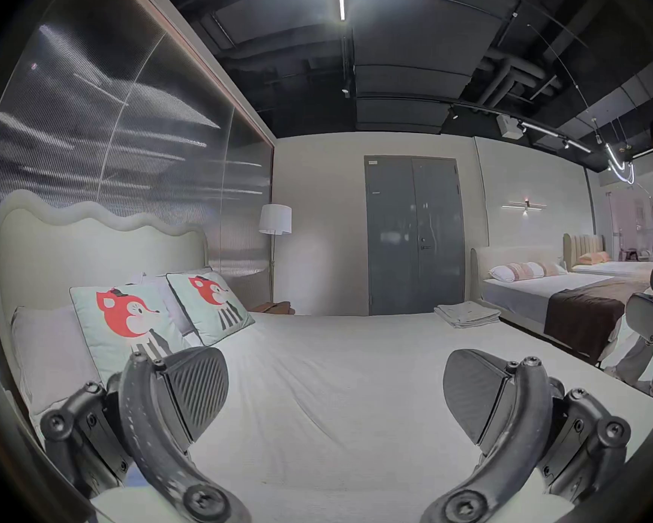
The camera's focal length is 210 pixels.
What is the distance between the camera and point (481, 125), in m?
2.520 m.
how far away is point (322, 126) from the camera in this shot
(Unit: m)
2.886 m.
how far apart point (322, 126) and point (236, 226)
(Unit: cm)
208.2 cm.
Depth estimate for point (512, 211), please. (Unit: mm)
2476 mm.
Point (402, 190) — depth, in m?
2.766 m.
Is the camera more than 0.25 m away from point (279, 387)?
Yes.
